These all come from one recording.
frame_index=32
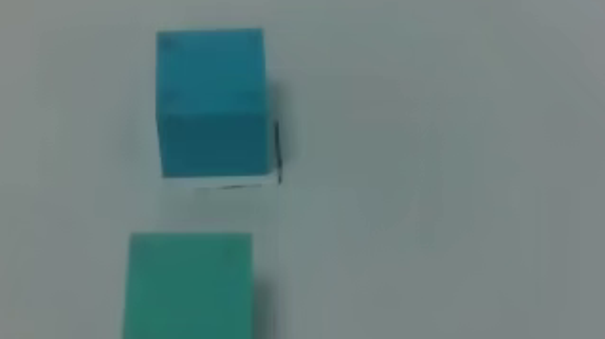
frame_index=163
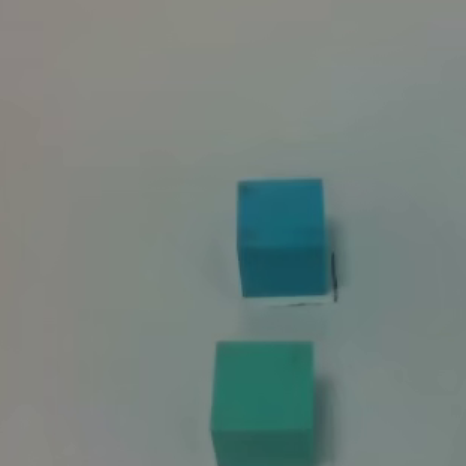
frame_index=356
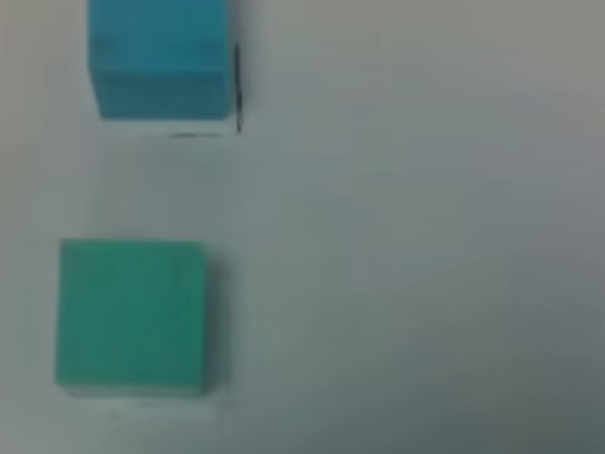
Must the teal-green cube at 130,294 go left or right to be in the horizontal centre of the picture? right
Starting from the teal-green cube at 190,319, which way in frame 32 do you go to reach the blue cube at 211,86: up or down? up
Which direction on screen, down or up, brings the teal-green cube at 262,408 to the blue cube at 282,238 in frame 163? up
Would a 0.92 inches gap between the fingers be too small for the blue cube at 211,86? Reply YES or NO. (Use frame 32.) YES
